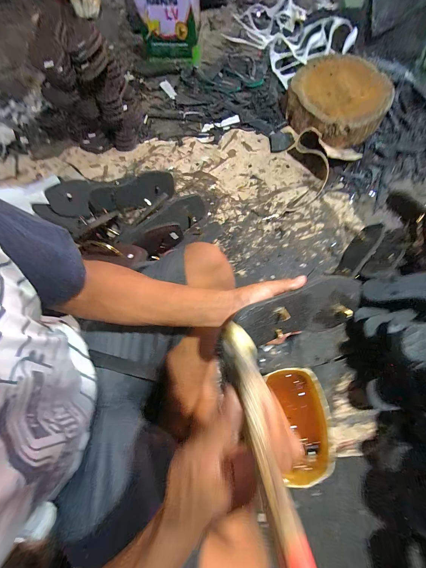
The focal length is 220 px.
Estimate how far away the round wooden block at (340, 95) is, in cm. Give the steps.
Edges: (286, 100), (393, 100)
True size ≈ 39.7 cm
Size in the image = 393 - 286 = 107 px
Depth = focal length · true size / size in the image = 220 · 39.7 / 107 = 81.6 cm
